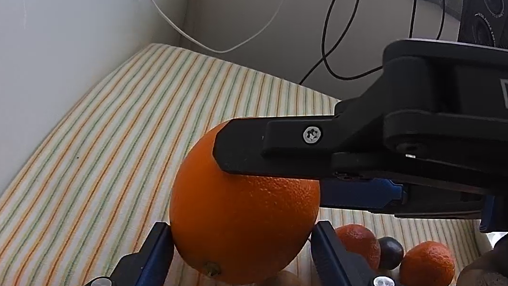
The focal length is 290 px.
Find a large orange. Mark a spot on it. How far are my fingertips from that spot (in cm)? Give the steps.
Where the fingertips would meet: at (242, 227), depth ≈ 13.1 cm
Large orange: at (239, 229), depth ≈ 9.5 cm
Forward = object depth - fingertip depth = 9.5 - 13.1 = -3.6 cm
Right of the fingertips ≈ -0.1 cm
Down from the fingertips ≈ -0.9 cm
Total distance = √(forward² + right² + down²) = √((-3.6)² + (-0.1)² + (-0.9)²) = 3.7 cm
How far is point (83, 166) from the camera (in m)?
0.166
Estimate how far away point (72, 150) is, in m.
0.172
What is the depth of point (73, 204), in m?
0.146
